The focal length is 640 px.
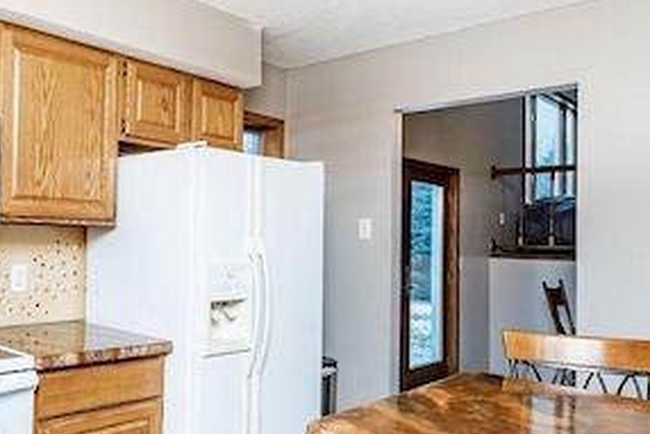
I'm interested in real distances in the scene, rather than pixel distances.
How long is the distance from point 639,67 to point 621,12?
27 cm

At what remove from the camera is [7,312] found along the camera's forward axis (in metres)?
2.61

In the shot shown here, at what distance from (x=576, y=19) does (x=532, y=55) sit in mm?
233

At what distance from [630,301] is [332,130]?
6.20 ft

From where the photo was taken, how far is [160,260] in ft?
8.45

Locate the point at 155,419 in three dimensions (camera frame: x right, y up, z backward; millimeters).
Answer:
(-695, -826, -2475)

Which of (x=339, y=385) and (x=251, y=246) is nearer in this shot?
(x=251, y=246)

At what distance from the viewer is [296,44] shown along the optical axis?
12.4ft

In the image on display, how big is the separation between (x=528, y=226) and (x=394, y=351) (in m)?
2.89

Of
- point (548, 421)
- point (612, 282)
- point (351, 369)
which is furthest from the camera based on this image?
point (351, 369)

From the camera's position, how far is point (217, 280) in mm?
2528

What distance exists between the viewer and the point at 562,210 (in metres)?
5.96

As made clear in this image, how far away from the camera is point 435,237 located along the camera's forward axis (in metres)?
5.48

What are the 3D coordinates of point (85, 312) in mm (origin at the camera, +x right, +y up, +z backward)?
(-1159, -461, -2908)

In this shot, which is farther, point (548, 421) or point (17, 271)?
point (17, 271)

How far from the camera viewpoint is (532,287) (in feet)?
20.0

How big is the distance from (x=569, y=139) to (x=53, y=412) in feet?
20.2

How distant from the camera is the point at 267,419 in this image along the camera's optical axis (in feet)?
8.95

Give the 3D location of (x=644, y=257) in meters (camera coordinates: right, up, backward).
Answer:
(1.38, -0.20, -3.08)

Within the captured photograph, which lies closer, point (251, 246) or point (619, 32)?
point (251, 246)

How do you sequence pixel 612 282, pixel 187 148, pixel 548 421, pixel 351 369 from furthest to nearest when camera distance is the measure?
pixel 351 369 → pixel 612 282 → pixel 187 148 → pixel 548 421

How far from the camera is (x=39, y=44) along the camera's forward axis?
2.47 m

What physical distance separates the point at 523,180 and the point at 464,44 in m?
3.13
